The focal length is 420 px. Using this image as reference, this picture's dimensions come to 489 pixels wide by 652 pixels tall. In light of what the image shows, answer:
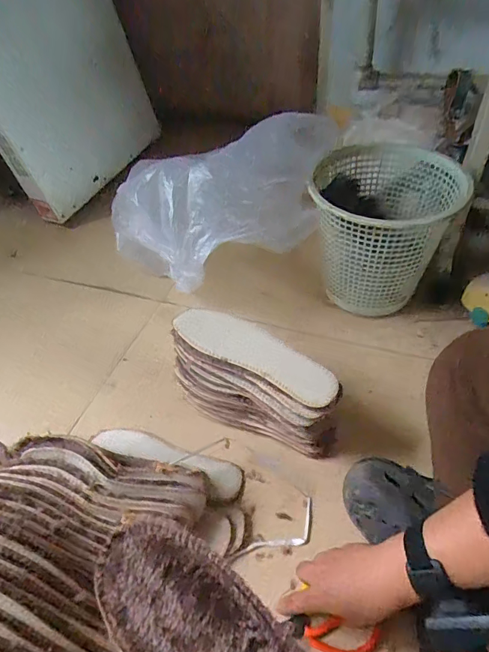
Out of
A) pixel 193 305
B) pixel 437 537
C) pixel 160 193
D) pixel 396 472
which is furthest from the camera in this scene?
pixel 193 305

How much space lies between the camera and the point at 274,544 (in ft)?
1.781

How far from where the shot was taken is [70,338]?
2.764 feet

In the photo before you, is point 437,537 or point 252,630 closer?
point 252,630

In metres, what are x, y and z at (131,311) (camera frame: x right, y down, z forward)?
(-0.226, -0.028, 0.836)

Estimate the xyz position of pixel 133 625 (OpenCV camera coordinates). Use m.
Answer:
(-0.072, 0.194, 0.272)

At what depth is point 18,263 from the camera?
97.8 cm

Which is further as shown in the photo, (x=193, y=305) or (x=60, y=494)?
(x=193, y=305)

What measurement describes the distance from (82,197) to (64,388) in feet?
1.895

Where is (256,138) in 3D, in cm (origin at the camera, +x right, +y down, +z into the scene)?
(1.8, -28.3, 63.2)

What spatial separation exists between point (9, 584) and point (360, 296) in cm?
66.3

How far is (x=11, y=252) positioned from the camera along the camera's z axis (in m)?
1.003

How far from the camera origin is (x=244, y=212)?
66.3 cm

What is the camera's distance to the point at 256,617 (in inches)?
11.37

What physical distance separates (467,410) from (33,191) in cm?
105.0

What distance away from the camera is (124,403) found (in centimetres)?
72.2

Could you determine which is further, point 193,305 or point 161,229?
point 193,305

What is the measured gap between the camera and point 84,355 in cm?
80.7

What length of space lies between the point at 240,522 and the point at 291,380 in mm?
208

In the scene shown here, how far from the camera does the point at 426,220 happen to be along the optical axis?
614 millimetres

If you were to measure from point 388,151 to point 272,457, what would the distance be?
569 mm

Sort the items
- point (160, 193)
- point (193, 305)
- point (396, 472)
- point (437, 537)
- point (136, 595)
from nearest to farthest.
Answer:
point (136, 595) → point (437, 537) → point (396, 472) → point (160, 193) → point (193, 305)

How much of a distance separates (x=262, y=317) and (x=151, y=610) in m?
0.592
